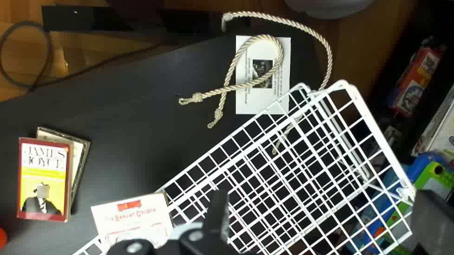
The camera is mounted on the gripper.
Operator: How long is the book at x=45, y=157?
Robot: ~17.9 cm
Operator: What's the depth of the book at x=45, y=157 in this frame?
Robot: ~74.3 cm
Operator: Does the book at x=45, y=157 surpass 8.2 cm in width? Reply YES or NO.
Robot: YES
